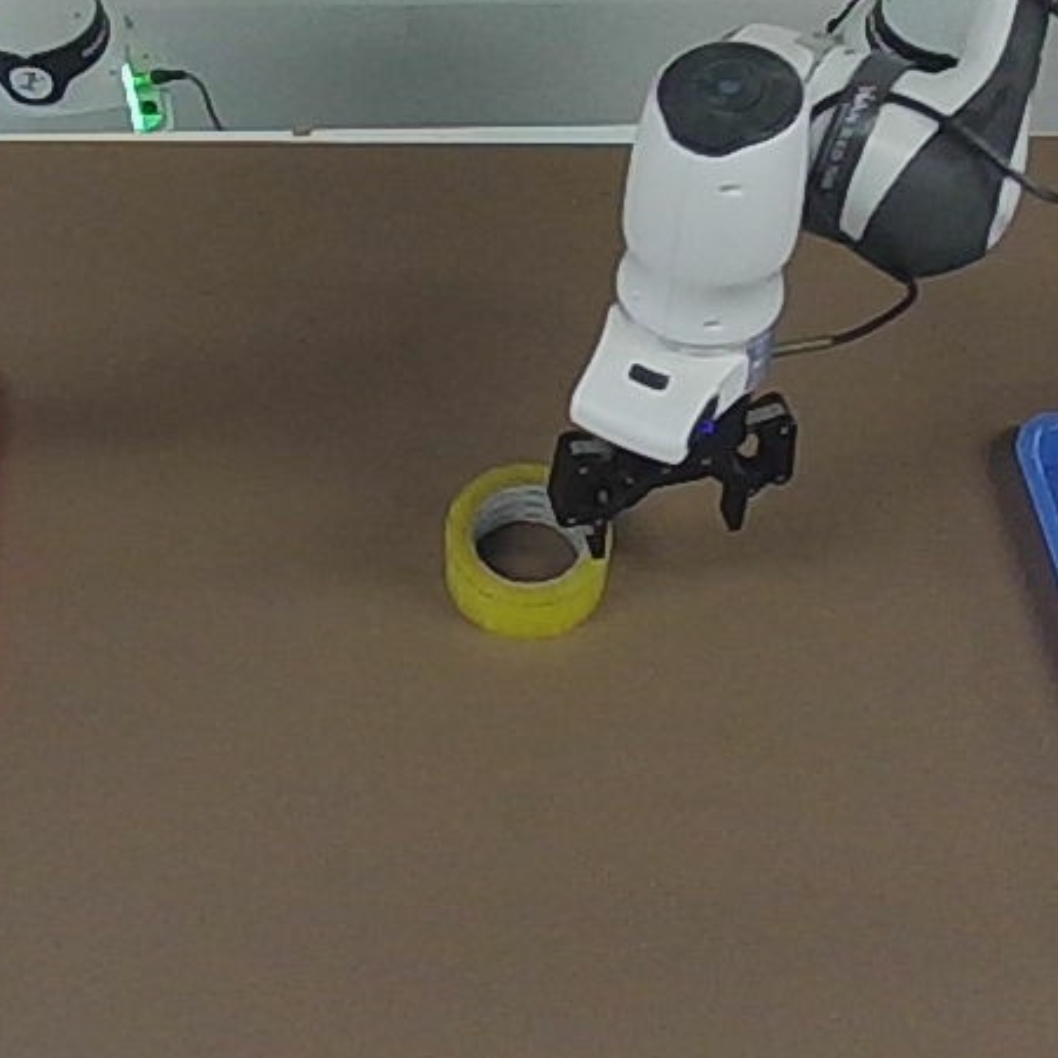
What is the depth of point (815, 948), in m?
0.852
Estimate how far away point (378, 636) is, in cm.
96.6
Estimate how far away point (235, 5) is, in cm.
188.9
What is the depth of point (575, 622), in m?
0.971
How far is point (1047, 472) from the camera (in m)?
1.027
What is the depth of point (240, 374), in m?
1.095
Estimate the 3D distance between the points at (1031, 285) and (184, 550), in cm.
69.5
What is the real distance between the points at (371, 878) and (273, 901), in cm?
6.0
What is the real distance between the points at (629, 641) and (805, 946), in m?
0.220
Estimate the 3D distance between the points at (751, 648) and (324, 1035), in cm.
36.4
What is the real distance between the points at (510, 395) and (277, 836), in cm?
37.0
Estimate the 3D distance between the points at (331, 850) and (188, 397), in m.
0.368
